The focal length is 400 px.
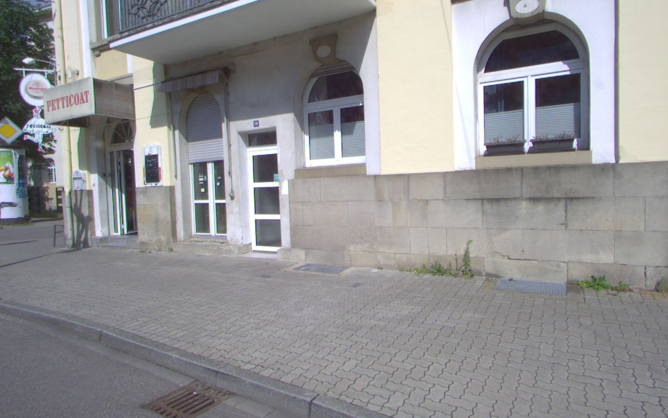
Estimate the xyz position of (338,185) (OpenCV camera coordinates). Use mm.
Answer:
(81, -389, 6946)

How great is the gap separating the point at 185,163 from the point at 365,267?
16.8ft

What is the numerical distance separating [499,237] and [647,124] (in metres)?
2.21

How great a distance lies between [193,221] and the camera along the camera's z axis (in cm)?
949

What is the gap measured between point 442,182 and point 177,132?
6245 millimetres

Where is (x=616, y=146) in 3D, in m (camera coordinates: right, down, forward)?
(3.65, -0.77, 5.05)

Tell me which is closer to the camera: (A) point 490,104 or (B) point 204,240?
(A) point 490,104

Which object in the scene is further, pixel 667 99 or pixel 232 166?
pixel 232 166

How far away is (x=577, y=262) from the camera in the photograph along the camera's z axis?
204 inches

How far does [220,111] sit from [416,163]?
476 cm

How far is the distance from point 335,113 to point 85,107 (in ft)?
18.6

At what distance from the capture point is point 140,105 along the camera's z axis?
9682 mm

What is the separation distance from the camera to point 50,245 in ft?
39.6

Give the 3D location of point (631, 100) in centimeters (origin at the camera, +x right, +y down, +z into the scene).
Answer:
(371, -130, 486)

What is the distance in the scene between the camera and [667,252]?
186 inches

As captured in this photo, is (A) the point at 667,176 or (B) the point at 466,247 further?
(B) the point at 466,247

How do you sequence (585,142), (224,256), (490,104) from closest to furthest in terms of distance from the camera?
(585,142), (490,104), (224,256)

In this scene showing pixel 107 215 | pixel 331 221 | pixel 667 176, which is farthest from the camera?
pixel 107 215

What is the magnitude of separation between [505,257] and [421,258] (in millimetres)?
1231

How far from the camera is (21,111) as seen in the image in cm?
2550

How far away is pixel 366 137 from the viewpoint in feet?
23.0

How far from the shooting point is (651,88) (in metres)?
4.76

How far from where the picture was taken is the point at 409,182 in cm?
628
